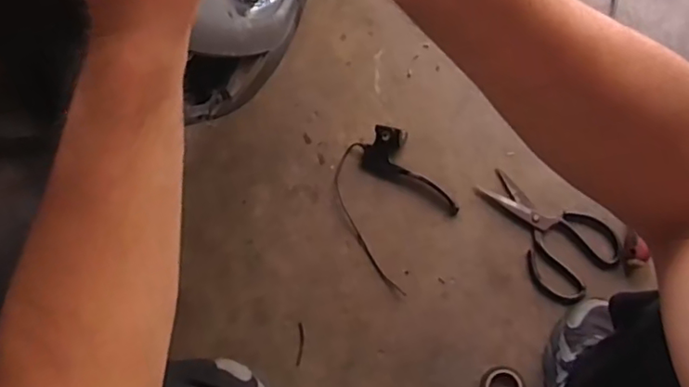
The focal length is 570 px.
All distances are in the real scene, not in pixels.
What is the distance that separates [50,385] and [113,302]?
48 mm

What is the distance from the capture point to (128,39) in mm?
244

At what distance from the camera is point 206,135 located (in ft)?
3.085

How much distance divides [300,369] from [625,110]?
0.662 m

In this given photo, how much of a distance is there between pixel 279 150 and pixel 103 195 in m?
0.672

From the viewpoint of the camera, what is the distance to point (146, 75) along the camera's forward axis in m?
0.253

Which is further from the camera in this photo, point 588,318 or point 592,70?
point 588,318

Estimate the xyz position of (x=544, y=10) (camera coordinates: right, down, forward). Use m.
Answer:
(0.093, -0.085, 0.266)

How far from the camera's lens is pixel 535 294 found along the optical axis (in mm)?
835

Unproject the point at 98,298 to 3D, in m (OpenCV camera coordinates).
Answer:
(-0.117, 0.050, 0.270)

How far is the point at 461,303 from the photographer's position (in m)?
0.828

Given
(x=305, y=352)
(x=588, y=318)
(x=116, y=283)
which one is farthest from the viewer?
(x=305, y=352)

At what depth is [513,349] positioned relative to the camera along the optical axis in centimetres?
82.1

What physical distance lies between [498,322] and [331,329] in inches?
9.76

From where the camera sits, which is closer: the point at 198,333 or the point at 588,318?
the point at 588,318

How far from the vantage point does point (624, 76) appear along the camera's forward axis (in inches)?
10.83

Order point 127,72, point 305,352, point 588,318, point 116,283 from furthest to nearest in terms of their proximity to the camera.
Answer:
point 305,352
point 588,318
point 116,283
point 127,72

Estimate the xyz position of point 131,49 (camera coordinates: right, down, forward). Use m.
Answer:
(-0.091, -0.061, 0.246)

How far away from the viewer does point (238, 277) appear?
0.874 meters

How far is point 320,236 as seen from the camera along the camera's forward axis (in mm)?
884

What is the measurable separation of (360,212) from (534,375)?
1.130 feet

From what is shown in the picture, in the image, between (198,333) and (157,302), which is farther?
(198,333)

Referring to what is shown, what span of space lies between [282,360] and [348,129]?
1.234 ft
